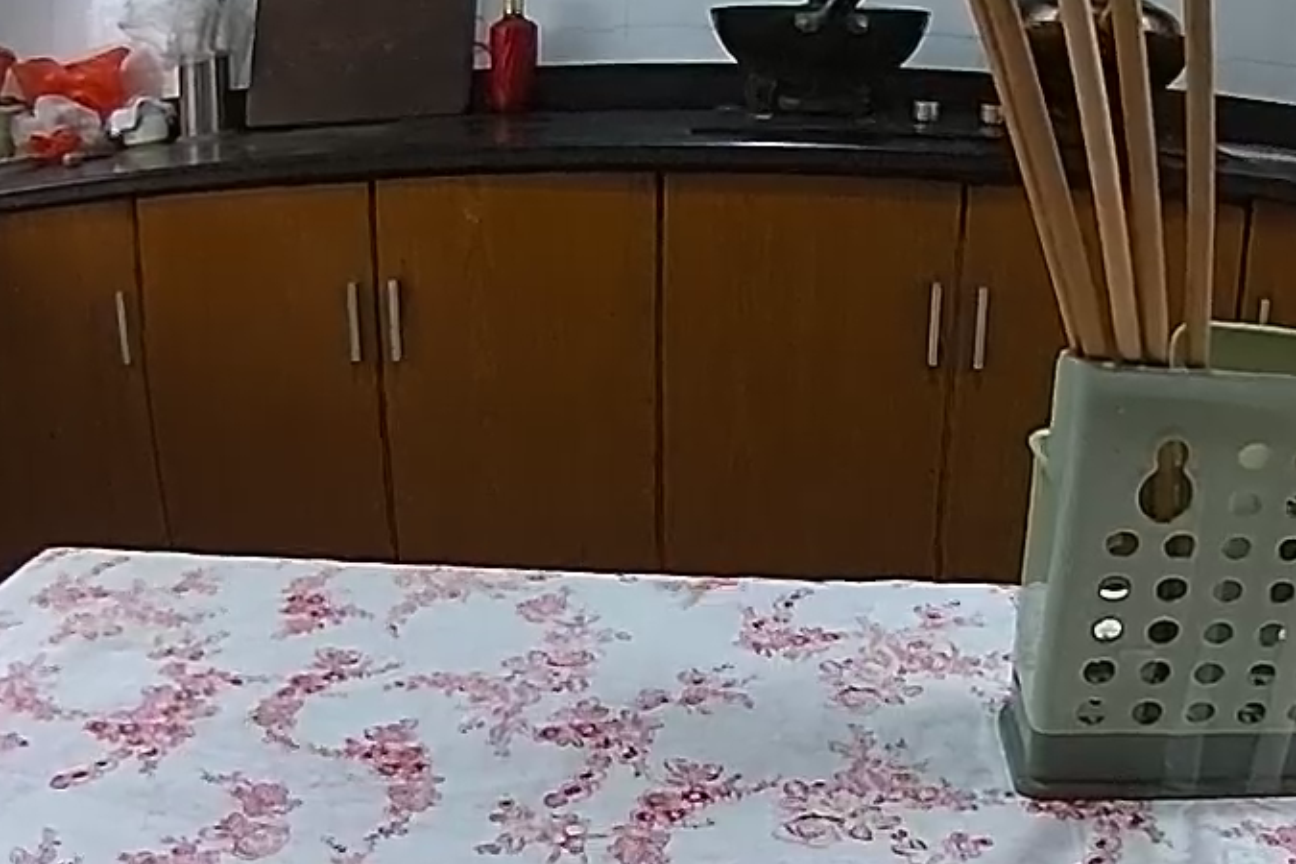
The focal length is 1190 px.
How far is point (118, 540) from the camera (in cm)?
156.4
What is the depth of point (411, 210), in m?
1.396
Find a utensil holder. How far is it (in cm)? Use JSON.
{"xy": [1229, 552], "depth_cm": 33.6}
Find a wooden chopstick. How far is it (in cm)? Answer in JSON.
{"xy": [1133, 100], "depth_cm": 25.8}
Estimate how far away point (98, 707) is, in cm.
37.4
